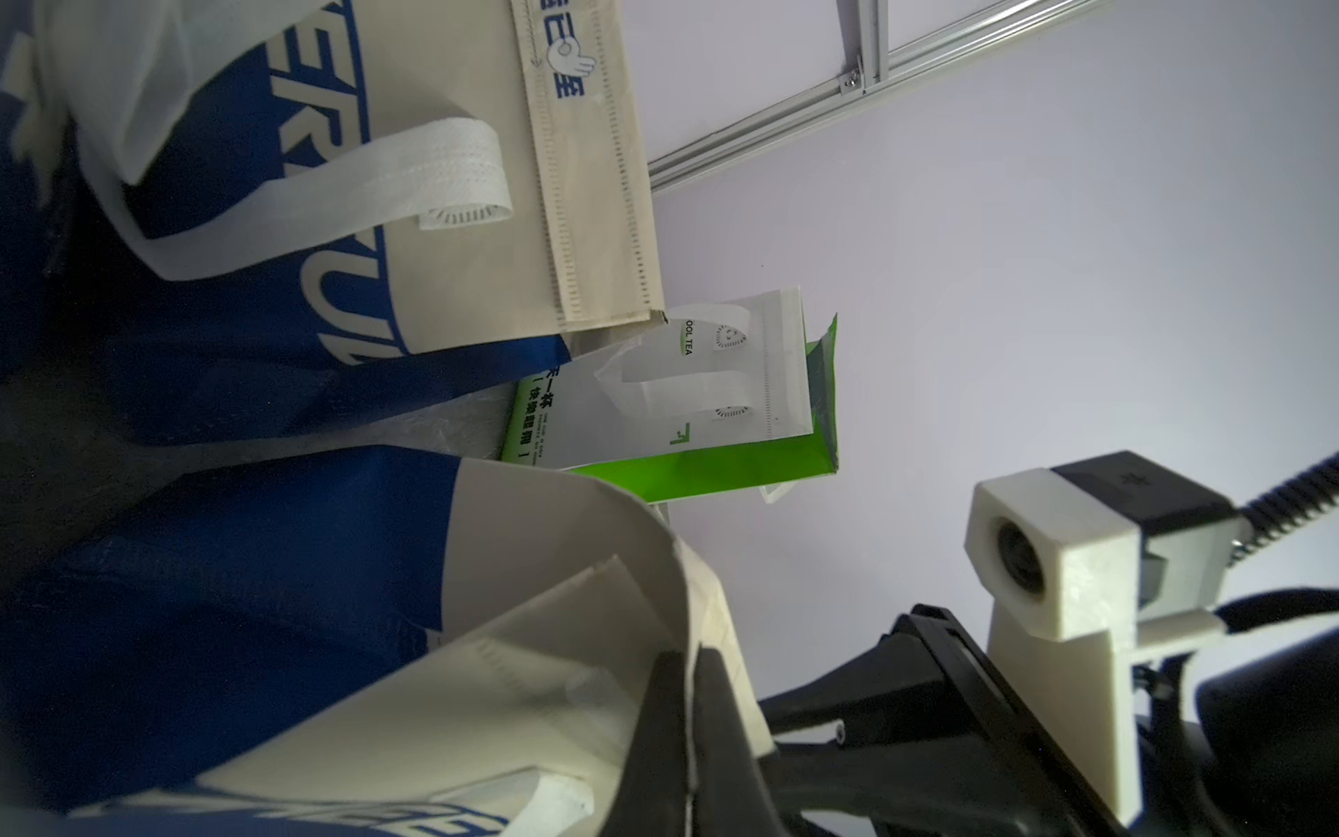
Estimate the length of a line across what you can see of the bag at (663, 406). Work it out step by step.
Actual size ≈ 27.7 cm
Edge pixels: (508, 434), (834, 377)
Size in pixels = √((834 − 508)² + (434 − 377)²) = 331 px
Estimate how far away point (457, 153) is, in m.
0.143
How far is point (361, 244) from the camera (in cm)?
15.7
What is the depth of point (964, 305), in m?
0.618
